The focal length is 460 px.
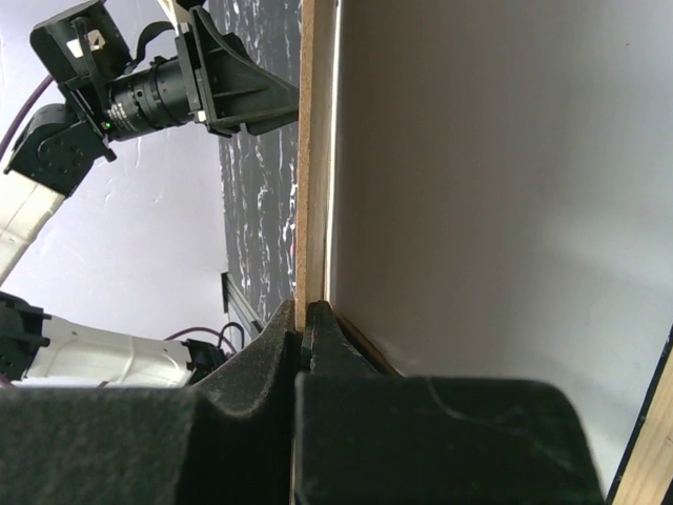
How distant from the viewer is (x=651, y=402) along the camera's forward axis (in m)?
0.186

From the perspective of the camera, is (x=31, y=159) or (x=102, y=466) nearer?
(x=102, y=466)

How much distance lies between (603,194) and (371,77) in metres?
0.205

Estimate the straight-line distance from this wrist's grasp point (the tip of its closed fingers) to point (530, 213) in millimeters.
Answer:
141

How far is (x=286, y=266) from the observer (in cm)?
59.4

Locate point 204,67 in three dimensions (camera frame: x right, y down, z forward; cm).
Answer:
(-11.2, -15.6, 38.4)

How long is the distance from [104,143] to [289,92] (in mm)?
187

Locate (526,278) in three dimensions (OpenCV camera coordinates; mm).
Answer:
(99, 13, 238)

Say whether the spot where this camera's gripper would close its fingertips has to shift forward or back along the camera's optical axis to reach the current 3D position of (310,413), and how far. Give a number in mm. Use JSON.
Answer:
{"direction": "back", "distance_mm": 116}

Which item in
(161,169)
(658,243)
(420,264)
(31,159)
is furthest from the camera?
(161,169)

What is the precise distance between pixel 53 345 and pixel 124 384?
0.109m

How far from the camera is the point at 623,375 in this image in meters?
0.196

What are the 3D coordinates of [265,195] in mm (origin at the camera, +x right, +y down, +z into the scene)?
(-99, -79, 632)

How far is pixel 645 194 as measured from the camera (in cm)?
17.9

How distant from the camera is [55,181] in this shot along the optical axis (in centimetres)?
42.9

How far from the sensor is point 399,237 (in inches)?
13.48

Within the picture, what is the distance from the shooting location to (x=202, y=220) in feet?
2.992

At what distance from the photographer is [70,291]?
0.849 m

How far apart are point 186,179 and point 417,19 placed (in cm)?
67.4

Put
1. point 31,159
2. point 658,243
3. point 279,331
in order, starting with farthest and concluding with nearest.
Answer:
point 31,159 → point 658,243 → point 279,331

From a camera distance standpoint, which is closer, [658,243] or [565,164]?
[658,243]

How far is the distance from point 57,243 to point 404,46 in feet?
2.489

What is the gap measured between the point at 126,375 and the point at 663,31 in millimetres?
626

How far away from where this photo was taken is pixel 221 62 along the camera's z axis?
392 millimetres

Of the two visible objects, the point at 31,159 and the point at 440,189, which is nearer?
the point at 440,189

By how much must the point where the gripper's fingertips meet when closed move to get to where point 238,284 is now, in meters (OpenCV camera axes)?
(-0.179, 0.042, 0.724)

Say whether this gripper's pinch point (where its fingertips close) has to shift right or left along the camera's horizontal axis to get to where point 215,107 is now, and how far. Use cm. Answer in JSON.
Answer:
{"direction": "left", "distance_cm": 9.3}
